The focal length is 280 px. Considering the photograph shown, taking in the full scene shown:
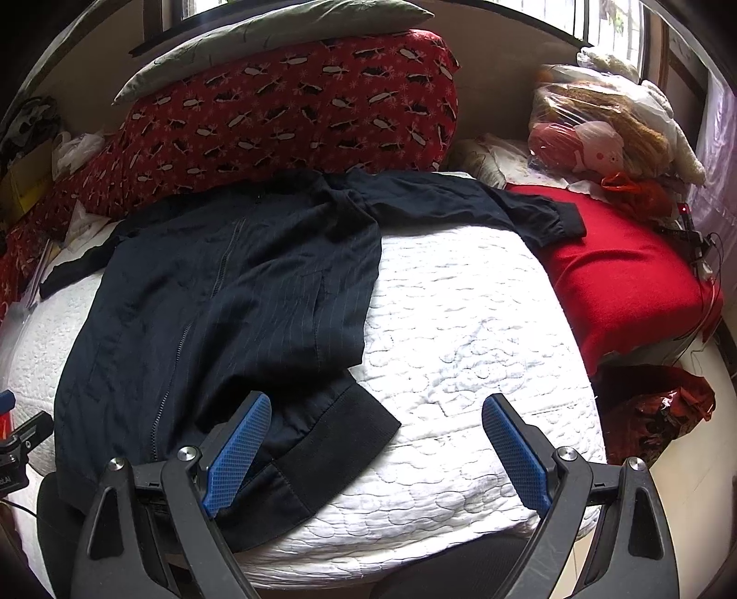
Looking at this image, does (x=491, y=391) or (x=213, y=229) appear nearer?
(x=491, y=391)

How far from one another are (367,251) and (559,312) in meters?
0.24

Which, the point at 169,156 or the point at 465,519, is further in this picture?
the point at 169,156

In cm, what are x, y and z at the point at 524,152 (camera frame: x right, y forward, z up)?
(41.1, 60.1, 44.2)

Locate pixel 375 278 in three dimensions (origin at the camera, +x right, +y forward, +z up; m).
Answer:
(0.002, 0.286, 0.037)

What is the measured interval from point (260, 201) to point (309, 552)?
1.529 feet

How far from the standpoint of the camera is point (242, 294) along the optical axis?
0.25 metres

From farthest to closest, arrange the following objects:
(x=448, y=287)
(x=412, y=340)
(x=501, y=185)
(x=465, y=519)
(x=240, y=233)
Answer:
(x=501, y=185)
(x=240, y=233)
(x=448, y=287)
(x=412, y=340)
(x=465, y=519)

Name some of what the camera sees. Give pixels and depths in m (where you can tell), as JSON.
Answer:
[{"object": "patterned red bolster", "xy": [295, 101], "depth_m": 0.419}, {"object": "red cushion", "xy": [631, 281]}, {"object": "white quilted bed", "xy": [465, 322], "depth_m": 0.266}]

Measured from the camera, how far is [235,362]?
0.637 feet

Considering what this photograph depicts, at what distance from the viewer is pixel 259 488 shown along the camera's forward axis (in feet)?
0.56

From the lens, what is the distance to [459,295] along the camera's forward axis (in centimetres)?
28.9

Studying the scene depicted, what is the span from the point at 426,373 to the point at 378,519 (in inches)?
5.01

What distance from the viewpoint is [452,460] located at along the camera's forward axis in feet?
0.63

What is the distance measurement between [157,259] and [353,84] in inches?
18.04

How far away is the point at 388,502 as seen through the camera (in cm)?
17.8

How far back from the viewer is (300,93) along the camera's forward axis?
409 mm

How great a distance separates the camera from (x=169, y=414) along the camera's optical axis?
158mm
